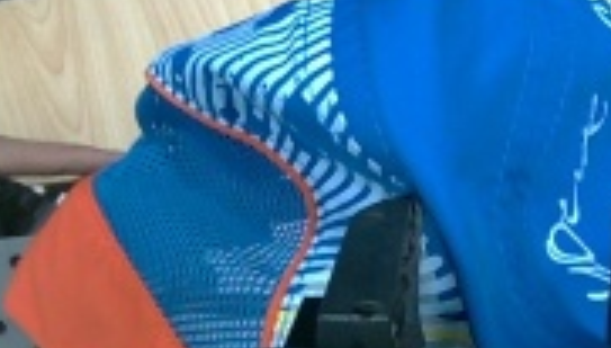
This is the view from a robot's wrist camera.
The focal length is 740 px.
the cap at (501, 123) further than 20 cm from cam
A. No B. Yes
A. No

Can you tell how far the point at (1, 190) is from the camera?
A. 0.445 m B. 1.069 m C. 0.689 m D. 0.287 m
D. 0.287 m

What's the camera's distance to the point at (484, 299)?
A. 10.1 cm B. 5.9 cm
A. 10.1 cm

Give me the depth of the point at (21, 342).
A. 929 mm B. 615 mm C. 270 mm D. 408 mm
C. 270 mm

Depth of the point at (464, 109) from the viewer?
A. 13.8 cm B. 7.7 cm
A. 13.8 cm

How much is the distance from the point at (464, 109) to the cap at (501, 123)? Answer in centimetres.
0.8 cm

